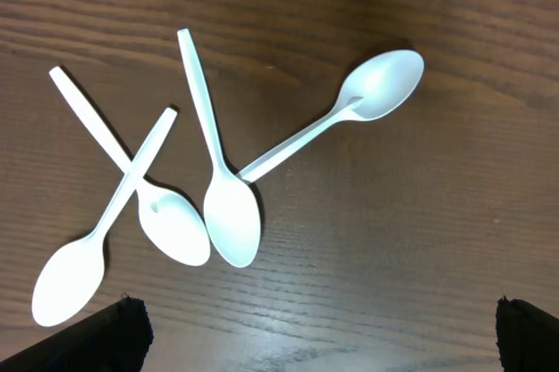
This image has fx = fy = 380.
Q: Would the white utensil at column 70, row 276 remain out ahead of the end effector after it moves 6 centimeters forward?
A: yep
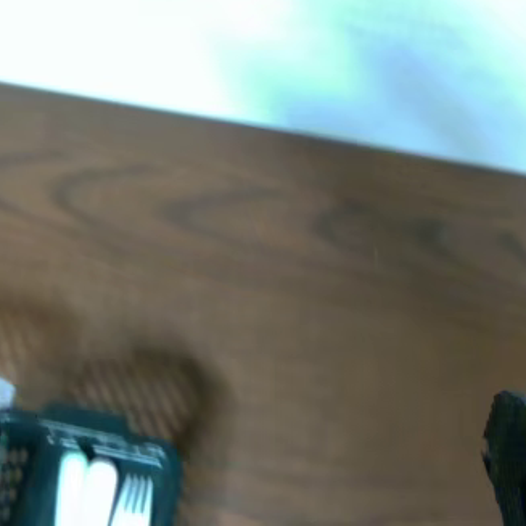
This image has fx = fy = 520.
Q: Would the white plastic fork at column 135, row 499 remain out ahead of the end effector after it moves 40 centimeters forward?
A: nope
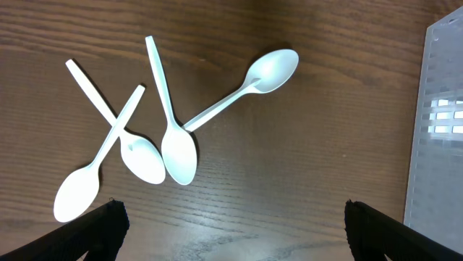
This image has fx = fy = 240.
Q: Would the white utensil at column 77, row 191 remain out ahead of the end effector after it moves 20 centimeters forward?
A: nope
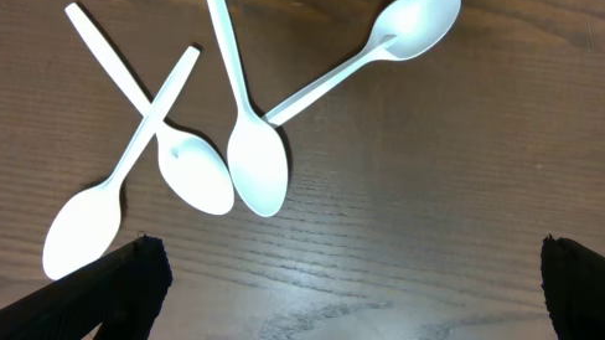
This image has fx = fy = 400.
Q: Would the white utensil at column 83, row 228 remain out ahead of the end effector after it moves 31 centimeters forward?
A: nope
